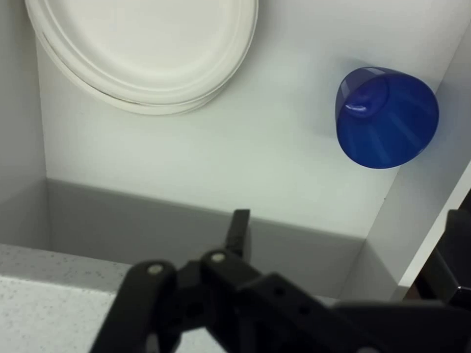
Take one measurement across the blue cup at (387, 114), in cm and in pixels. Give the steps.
Real span ≈ 8.0 cm
Edge pixels: (387, 68), (387, 168)
Span in pixels = 168 - 68 = 100 px
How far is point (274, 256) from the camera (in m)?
0.444
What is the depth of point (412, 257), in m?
0.314
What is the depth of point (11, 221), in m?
0.341
